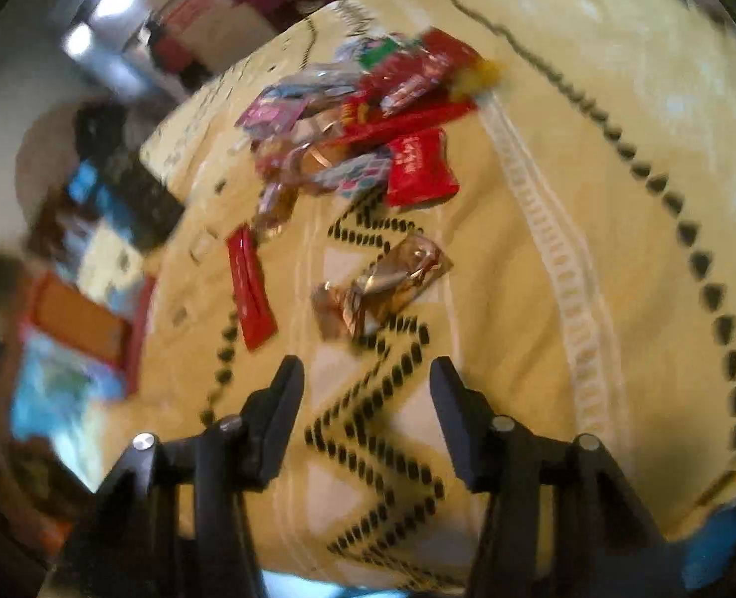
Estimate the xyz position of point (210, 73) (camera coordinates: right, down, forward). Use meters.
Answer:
(-0.878, -1.259, 1.189)

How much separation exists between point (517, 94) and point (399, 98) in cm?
10.1

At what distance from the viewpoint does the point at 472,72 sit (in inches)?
7.27

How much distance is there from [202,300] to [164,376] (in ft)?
0.294

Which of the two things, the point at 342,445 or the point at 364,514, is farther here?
the point at 342,445

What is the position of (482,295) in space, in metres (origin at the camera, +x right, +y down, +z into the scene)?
(0.059, -0.002, 0.151)

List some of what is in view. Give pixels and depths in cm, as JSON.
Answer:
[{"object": "red stick packet", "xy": [249, 294], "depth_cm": 22.7}, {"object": "bronze foil snack", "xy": [381, 288], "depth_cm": 16.6}]

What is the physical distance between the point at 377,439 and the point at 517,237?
130 millimetres

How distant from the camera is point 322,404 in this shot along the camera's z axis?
160 mm

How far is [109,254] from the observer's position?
545 mm

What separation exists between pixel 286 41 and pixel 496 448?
1.078 meters

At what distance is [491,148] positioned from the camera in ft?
0.598

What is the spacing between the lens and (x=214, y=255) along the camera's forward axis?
29.3cm

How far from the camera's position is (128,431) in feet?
0.775

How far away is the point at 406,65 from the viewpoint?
209mm

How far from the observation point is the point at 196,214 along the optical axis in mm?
358

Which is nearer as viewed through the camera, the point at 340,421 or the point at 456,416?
the point at 456,416

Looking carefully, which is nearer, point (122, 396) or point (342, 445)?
point (342, 445)
